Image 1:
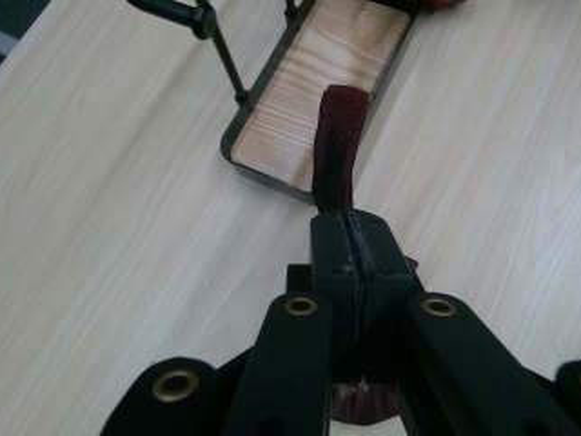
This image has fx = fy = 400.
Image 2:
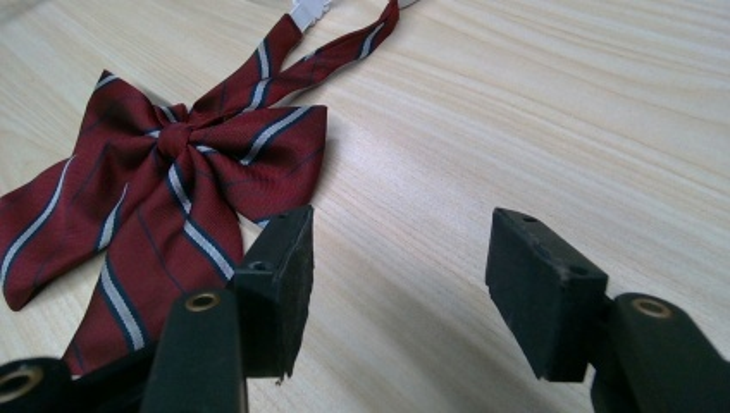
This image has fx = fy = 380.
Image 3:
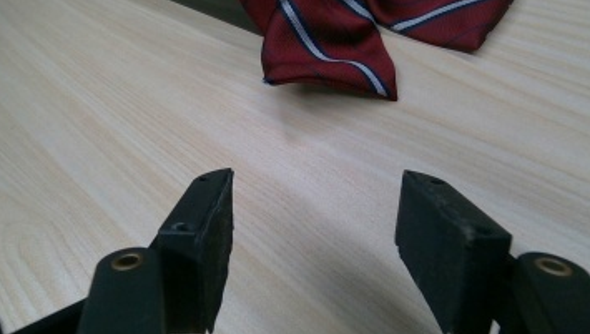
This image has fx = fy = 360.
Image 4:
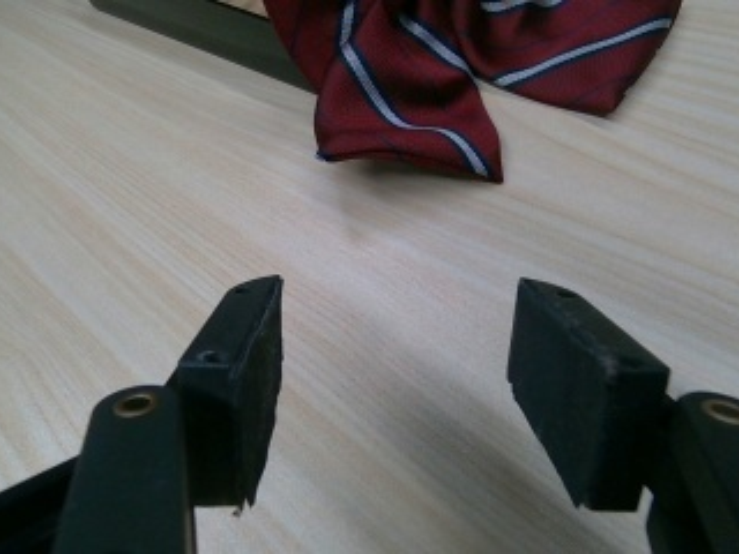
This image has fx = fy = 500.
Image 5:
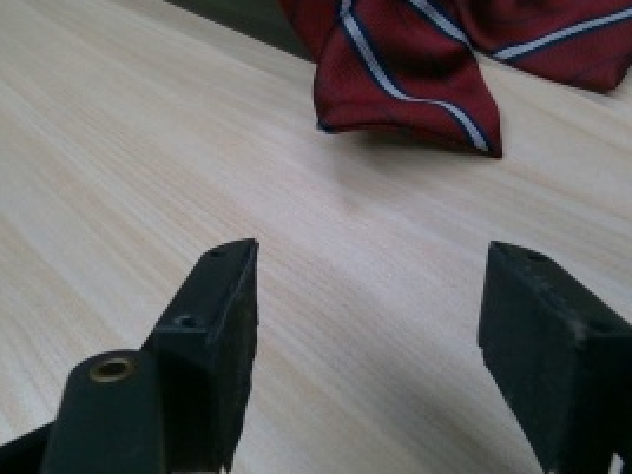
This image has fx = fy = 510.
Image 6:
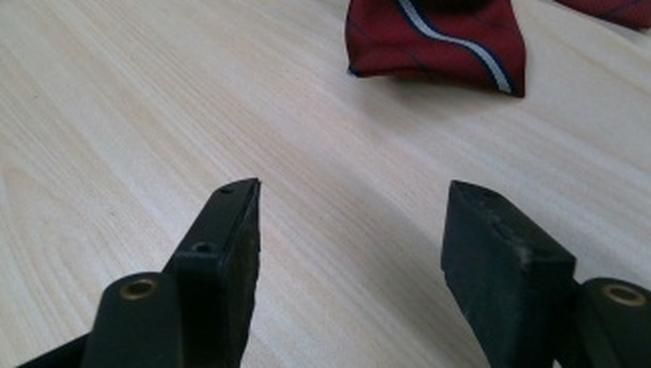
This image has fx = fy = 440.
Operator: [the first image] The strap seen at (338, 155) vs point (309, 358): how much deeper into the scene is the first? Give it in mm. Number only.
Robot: 73
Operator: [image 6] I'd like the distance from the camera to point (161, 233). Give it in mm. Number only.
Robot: 167
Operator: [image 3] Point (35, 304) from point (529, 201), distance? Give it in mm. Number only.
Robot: 200
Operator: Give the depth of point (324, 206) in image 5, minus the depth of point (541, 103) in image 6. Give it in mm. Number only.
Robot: 22
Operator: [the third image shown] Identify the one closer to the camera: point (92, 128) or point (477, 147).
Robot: point (477, 147)
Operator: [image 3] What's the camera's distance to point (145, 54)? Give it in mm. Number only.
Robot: 215
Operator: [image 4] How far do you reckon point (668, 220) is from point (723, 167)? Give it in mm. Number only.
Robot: 26
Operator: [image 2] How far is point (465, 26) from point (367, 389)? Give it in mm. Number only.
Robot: 165
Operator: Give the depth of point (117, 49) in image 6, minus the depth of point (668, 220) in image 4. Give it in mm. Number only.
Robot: 52
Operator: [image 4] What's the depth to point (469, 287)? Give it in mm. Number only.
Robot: 150
